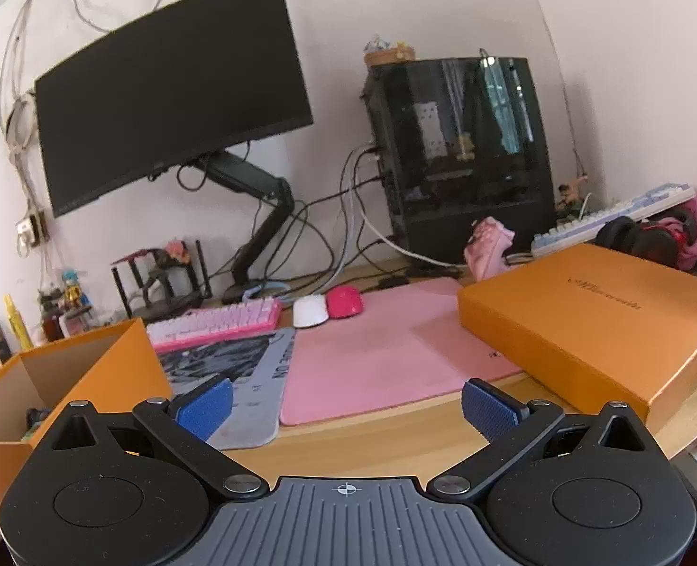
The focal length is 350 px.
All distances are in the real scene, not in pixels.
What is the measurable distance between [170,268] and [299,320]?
1.638 ft

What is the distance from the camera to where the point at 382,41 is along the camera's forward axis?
0.624 m

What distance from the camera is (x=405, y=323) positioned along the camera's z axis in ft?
1.646

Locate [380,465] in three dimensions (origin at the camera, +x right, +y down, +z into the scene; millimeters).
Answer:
(27, 148, 261)

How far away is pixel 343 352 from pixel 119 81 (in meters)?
0.655

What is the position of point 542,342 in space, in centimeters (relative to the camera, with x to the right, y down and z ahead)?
(17.8, 5.3, 28.8)

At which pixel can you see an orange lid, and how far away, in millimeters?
(599,319), 283 millimeters

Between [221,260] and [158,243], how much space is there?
0.186 m

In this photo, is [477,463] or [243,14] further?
[243,14]

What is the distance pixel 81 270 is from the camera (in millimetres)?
848

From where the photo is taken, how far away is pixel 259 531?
0.141 ft

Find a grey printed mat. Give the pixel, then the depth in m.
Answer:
(238, 371), 0.461 m

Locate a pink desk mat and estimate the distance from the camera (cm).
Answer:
(390,347), 44.3 cm

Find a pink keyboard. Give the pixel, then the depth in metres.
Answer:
(217, 326), 0.598 metres

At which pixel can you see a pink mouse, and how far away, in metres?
(346, 301), 0.570 metres

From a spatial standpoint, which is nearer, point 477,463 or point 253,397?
point 477,463

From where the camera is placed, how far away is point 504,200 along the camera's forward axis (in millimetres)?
684

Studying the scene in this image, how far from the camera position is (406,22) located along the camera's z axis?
72.1 centimetres

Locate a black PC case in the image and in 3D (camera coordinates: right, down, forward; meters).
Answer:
(466, 153), at (0.239, -0.264, 0.663)

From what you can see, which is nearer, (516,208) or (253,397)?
(253,397)

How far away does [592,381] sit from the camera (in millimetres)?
229

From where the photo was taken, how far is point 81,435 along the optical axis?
68 millimetres

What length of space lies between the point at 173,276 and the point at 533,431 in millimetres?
946
